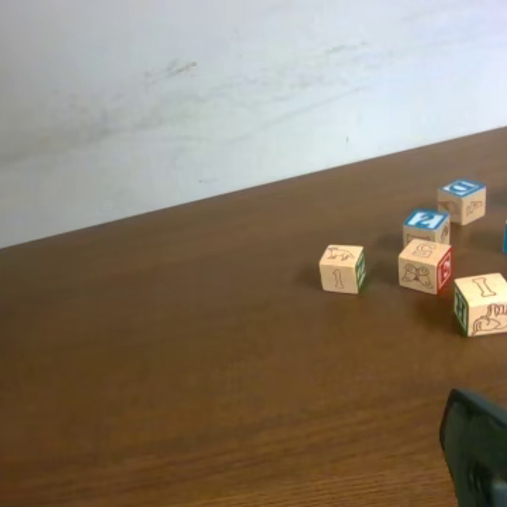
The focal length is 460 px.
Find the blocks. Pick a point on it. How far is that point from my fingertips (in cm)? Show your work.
Where the fingertips would meet: pixel (215, 416), depth ≈ 9.5 cm
Blocks: pixel (486, 302), depth ≈ 29.9 cm
Forward = object depth - fingertip depth = 29.9 - 9.5 = 20.4 cm
Right of the fingertips ≈ 17.6 cm
Down from the fingertips ≈ -0.3 cm
Distance = sqrt(forward^2 + right^2 + down^2) = sqrt(20.4^2 + 17.6^2 + (-0.3)^2) = 26.9 cm
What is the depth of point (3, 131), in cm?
57.7
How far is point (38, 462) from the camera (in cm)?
31.7
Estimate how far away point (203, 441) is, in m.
0.299
